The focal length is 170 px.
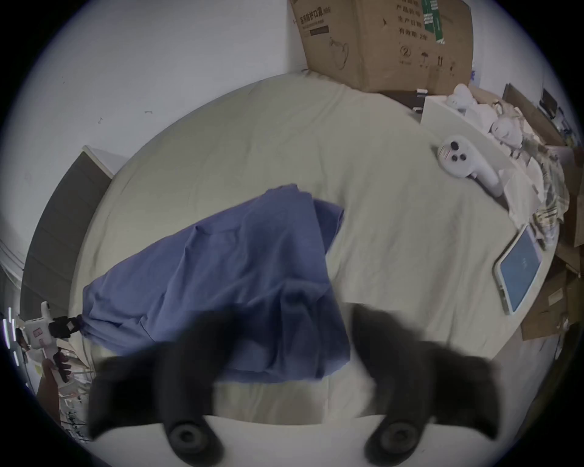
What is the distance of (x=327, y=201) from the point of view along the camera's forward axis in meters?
0.196

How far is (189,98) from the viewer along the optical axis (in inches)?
25.72

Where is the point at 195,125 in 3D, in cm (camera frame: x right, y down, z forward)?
(-35.5, -40.1, 49.1)

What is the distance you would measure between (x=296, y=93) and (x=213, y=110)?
1.169 feet

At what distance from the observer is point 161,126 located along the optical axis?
719 millimetres

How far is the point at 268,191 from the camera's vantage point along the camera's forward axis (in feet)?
0.703

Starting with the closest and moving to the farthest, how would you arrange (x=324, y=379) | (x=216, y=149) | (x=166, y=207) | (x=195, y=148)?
(x=324, y=379), (x=166, y=207), (x=216, y=149), (x=195, y=148)

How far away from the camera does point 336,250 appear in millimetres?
168

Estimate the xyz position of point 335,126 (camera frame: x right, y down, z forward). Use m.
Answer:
(0.079, -0.197, 0.271)

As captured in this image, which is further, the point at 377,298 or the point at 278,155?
the point at 278,155

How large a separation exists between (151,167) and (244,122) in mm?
359

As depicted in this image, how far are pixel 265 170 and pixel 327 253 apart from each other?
157mm

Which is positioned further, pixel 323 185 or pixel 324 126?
pixel 324 126

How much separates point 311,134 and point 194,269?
28.6 cm

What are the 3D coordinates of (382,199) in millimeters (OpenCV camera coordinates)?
(107, -40, 182)

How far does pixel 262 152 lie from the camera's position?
0.890 feet

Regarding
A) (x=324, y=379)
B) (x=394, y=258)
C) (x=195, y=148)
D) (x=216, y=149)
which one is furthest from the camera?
(x=195, y=148)

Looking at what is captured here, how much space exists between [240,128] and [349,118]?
9.69 inches

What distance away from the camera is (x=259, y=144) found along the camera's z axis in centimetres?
28.7

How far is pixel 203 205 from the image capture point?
0.241m

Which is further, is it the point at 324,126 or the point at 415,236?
the point at 324,126

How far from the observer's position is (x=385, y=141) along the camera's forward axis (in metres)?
0.229

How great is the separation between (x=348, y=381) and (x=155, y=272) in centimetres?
31.5
